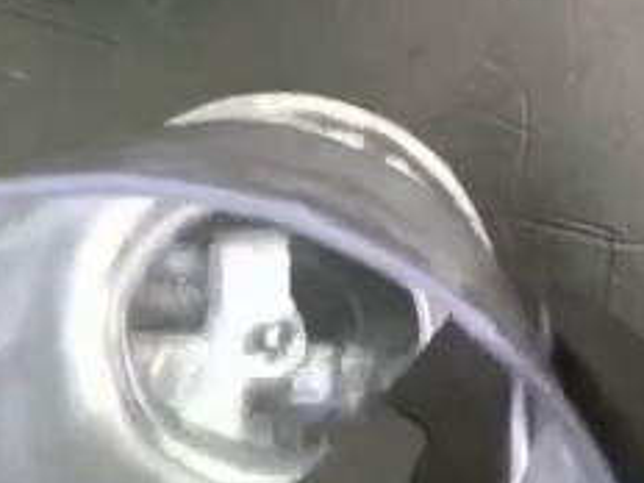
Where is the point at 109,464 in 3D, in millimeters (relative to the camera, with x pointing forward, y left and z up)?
(144, 31, -33)

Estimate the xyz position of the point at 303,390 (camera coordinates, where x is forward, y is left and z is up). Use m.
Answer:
(0.142, 0.002, -0.023)

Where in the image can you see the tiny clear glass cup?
(140, 395)

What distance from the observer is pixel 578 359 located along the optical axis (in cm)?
8.2

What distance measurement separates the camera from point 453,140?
0.14m

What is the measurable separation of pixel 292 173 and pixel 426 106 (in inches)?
0.91

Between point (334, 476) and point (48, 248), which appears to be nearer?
point (334, 476)

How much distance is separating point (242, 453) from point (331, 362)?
0.02 metres

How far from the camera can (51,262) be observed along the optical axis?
14.5 cm

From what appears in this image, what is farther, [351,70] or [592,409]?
[351,70]

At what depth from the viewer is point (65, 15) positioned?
0.15m

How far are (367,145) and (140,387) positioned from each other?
2.01 inches

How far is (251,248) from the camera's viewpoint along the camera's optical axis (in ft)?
0.47

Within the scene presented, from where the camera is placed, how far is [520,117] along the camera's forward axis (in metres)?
0.14

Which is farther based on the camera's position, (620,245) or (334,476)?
(620,245)

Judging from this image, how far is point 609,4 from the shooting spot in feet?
0.44

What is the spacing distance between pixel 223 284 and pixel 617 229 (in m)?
0.06

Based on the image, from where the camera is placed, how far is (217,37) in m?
0.14
